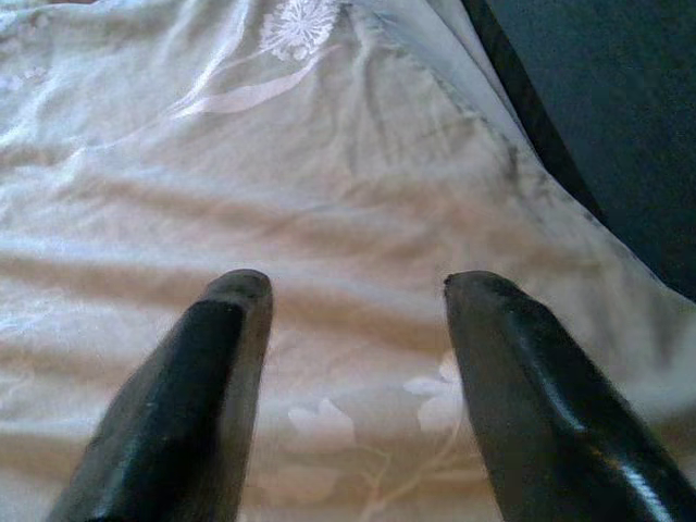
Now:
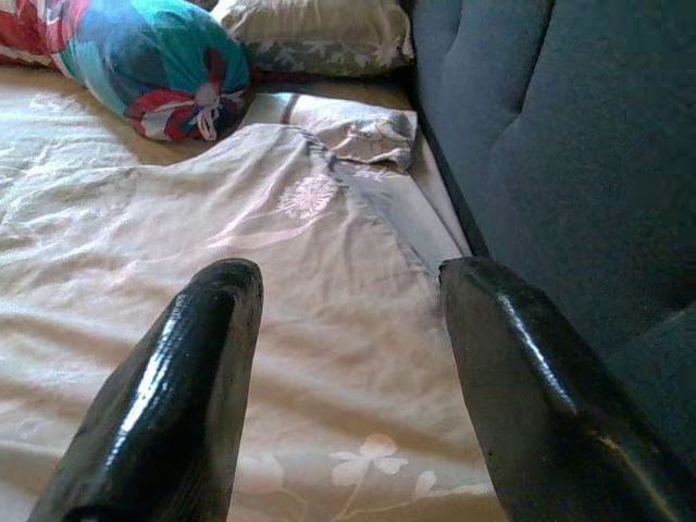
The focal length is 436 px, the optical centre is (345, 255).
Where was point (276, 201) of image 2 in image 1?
[256, 38]
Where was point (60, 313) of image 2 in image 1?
[1, 236]
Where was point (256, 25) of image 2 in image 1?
out of view
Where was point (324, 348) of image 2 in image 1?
[368, 242]
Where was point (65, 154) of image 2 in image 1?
out of view
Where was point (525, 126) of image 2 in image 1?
out of view
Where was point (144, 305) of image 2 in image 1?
[108, 209]
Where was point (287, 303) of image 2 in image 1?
[302, 185]
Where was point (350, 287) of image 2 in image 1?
[385, 152]
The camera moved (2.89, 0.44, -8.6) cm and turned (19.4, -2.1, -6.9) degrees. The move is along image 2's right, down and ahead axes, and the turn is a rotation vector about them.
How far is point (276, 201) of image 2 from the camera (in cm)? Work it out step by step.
In image 1: (256, 38)
Lens distortion: small
With the camera's turn undone = (256, 38) rotated by (-19.4, 2.1, 6.9) degrees = (296, 194)
Shift in x = 296 - 276 = 20 px
Pixels from centre = 296 - 345 = -49 px
Depth = (focal length * move right - pixels from centre * move ahead) / shift = (436 * 2.89 - (-49) * (-8.6)) / 20 = (1260.04 - 421.4) / 20 = 838.64 / 20 = 41.9 cm
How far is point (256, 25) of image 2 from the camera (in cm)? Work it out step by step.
In image 1: out of view, so can't triangulate
Depth by eye ≈ 77.4 cm
